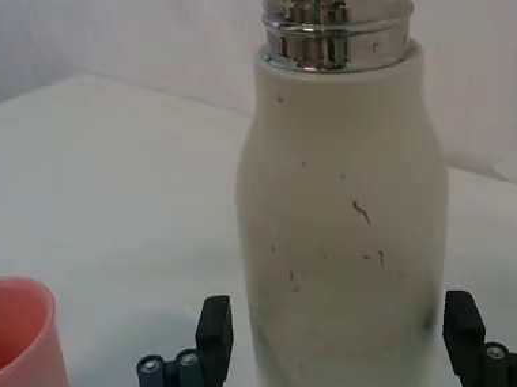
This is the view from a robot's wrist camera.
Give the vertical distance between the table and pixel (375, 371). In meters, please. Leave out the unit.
0.113
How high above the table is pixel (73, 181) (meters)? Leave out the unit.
0.000
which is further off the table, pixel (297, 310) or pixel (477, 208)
pixel (297, 310)
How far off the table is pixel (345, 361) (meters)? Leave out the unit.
0.119
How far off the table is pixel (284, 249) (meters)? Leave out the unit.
0.156
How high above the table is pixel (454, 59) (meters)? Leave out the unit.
0.105
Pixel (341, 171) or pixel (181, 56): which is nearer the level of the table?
pixel (181, 56)
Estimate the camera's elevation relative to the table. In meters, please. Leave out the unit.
0.249
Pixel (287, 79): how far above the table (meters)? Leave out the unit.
0.202
